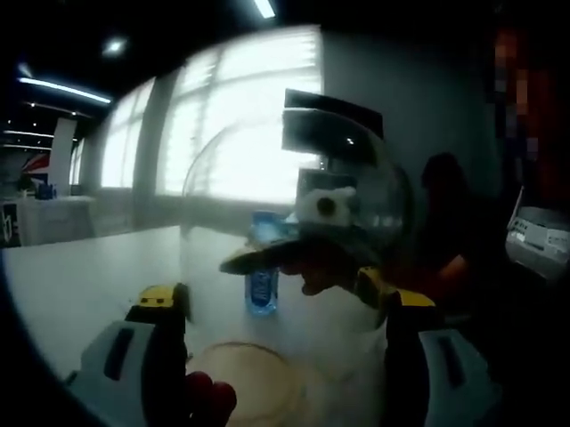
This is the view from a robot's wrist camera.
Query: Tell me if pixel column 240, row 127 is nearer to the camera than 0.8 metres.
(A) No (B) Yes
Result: (A) No
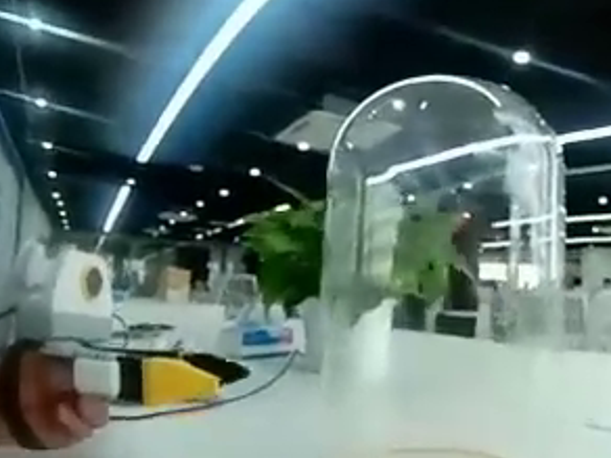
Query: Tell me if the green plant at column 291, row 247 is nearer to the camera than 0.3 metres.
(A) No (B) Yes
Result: (A) No
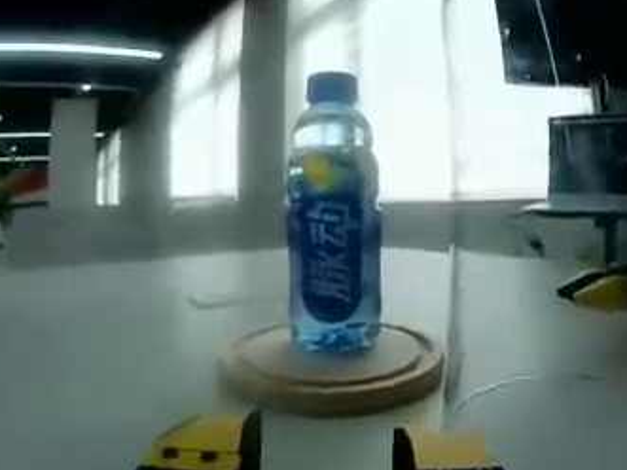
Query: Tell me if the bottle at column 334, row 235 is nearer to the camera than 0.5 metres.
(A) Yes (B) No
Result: (A) Yes
